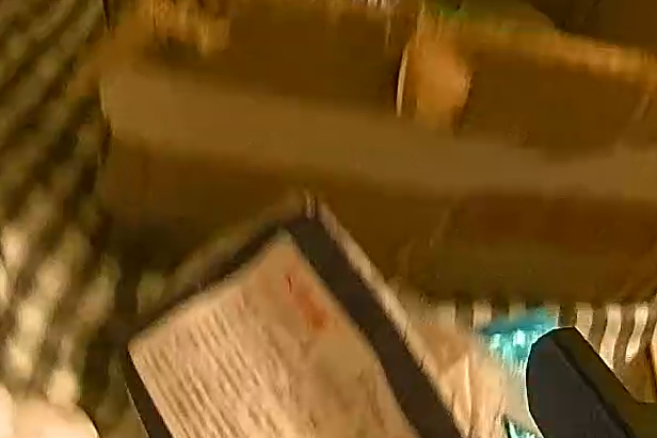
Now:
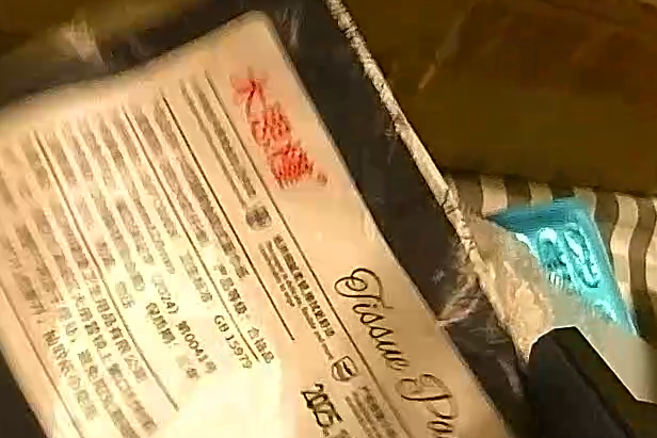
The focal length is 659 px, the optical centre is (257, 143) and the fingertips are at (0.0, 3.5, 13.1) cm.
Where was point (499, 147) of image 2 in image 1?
[487, 278]
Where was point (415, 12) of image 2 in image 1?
[420, 211]
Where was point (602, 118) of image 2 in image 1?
[558, 255]
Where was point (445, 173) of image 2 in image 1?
[444, 302]
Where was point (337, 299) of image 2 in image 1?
[352, 394]
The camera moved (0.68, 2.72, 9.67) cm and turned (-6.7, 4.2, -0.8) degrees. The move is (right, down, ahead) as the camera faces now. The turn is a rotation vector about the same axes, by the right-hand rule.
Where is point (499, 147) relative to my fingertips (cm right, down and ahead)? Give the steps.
In image 1: (487, 278)
Lens distortion: too large to triangulate
Depth: about 18.4 cm
Right of the camera: about 7.1 cm
Down from the camera: about 0.1 cm
Offset = (right, down, depth) - fingertips = (7.1, 0.1, 18.4) - (0.0, 3.5, 13.1) = (7.1, -3.4, 5.3) cm
Would the fingertips close on that exact spot? no
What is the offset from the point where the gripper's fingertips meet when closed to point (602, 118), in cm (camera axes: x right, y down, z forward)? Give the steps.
In image 1: (558, 255)
Lens distortion: noticeable, but triangulation still works here
Corrected for the turn = (558, 255) rotated by (6.7, -4.2, 0.8) degrees = (497, 178)
Parallax in x = 497 - 602 = -105 px
Pixels from centre = 497 - 257 = 240 px
Depth = (focal length * move right - pixels from centre * move ahead) / parallax = (659 * 0.68 - 240 * 9.67) / (-105) = (448.12 - 2320.8) / (-105) = -1872.68 / (-105) = 17.8 cm
Right of the camera: about 10.3 cm
Down from the camera: about -0.7 cm
Offset = (right, down, depth) - fingertips = (10.3, -0.7, 17.8) - (0.0, 3.5, 13.1) = (10.3, -4.2, 4.7) cm
Would the fingertips close on that exact spot? no
